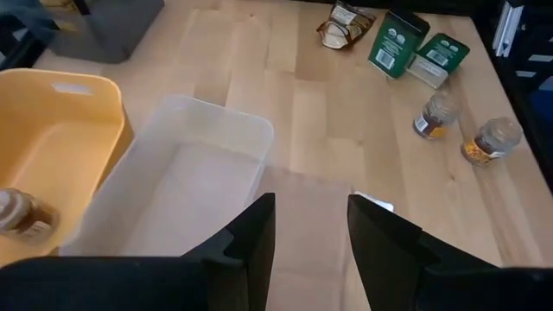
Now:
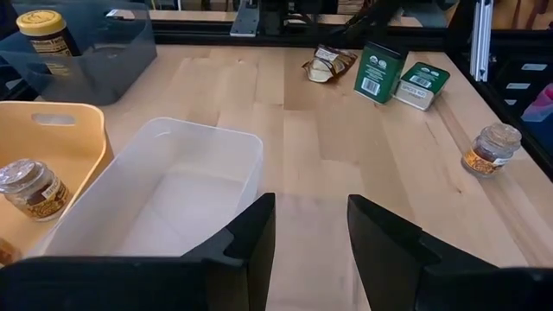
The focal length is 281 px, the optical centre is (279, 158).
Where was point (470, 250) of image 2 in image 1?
[450, 234]
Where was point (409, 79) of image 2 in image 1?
[425, 55]
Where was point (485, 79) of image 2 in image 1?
[506, 55]
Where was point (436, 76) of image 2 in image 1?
[455, 52]
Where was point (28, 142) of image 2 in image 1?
[49, 107]
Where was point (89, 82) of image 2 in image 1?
[99, 41]
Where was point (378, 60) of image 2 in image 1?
[397, 34]
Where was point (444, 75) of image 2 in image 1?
[463, 51]
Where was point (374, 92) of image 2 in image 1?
[388, 66]
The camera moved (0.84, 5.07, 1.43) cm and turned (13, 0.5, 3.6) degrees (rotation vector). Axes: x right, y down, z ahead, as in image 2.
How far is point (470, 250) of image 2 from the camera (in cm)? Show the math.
Match in image 1: (450, 234)
Lens distortion: small
Corrected for the turn = (450, 234) rotated by (-13, -0.5, -3.6) degrees = (469, 295)
Parallax in y = 295 - 250 = 45 px
Pixels from centre = 295 - 158 = 137 px
Depth = (focal length × move down - pixels from centre × move ahead) / parallax = (281 × 5.07 - 137 × 1.43) / 45 = (1424.67 - 195.91) / 45 = 1228.76 / 45 = 27.3 cm
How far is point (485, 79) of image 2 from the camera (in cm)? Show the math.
Match in image 1: (506, 55)
Lens distortion: small
Corrected for the turn = (506, 55) rotated by (-13, -0.5, -3.6) degrees = (484, 110)
Parallax in y = 110 - 79 = 31 px
Pixels from centre = 110 - 158 = -48 px
Depth = (focal length × move down - pixels from centre × move ahead) / parallax = (281 × 5.07 - (-48) × 1.43) / 31 = (1424.67 - (-68.64)) / 31 = 1493.31 / 31 = 48.2 cm
